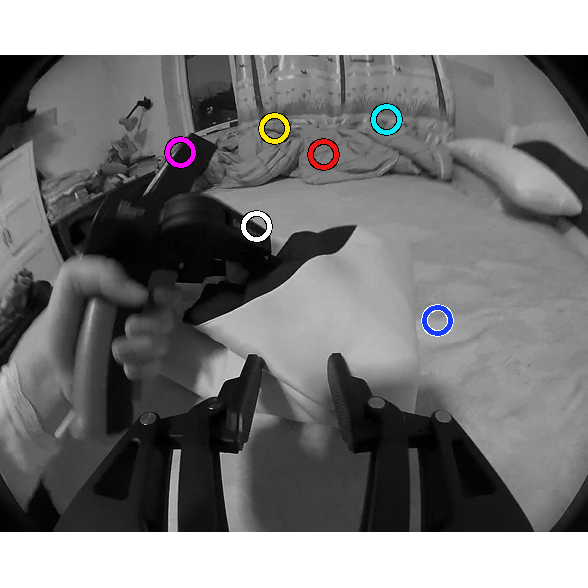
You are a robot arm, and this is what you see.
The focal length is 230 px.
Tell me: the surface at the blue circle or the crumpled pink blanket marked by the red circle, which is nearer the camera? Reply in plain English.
Should be the surface at the blue circle.
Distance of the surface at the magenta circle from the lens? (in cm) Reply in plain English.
About 11.0 cm.
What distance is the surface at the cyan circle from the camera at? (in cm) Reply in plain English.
Depth: 79.4 cm.
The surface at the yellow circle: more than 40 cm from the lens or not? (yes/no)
Yes
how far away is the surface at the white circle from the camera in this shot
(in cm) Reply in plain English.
The surface at the white circle sits about 13.7 cm away.
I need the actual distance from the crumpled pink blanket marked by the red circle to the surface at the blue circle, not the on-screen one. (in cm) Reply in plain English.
I get 90.8 cm.
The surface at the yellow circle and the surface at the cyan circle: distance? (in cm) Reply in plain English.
Somewhere around 57.6 cm.
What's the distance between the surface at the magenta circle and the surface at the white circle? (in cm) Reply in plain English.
My estimate is 7.6 cm.
